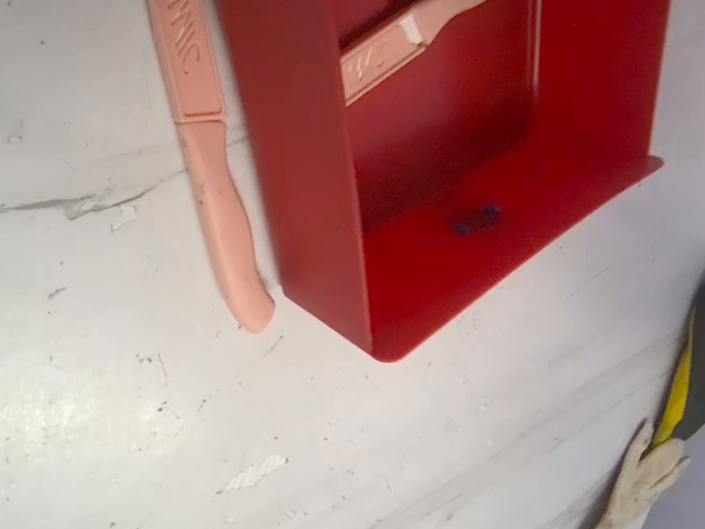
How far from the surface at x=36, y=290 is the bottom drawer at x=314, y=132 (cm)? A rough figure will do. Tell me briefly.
That's roughly 11 cm.
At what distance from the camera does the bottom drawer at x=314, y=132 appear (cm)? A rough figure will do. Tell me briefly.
That's 18 cm.
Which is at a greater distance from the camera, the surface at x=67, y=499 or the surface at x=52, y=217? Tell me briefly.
The surface at x=67, y=499 is further away.
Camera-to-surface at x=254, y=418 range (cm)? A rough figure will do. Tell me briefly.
Around 26 cm.
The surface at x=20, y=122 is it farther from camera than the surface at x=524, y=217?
no
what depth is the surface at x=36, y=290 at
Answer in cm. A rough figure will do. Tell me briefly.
17 cm.
